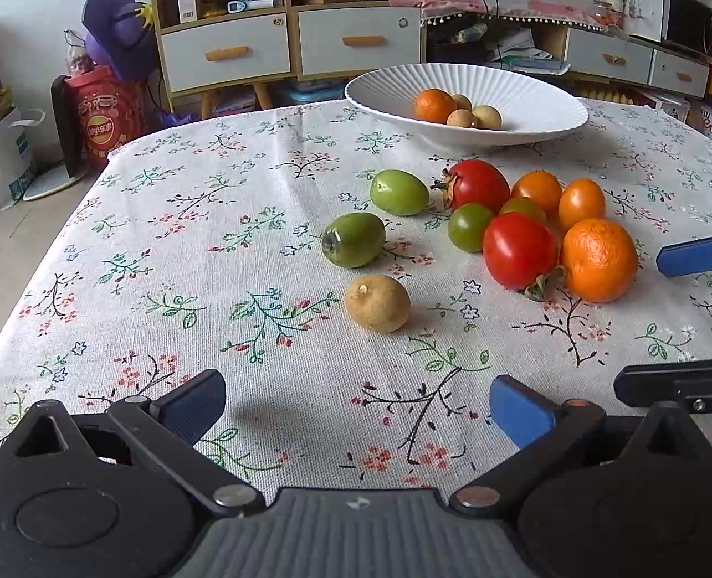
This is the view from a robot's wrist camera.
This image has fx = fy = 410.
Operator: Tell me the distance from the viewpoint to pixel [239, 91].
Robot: 108.9cm
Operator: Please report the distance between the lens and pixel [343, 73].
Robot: 106.5cm
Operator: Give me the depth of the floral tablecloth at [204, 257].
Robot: 21.7cm
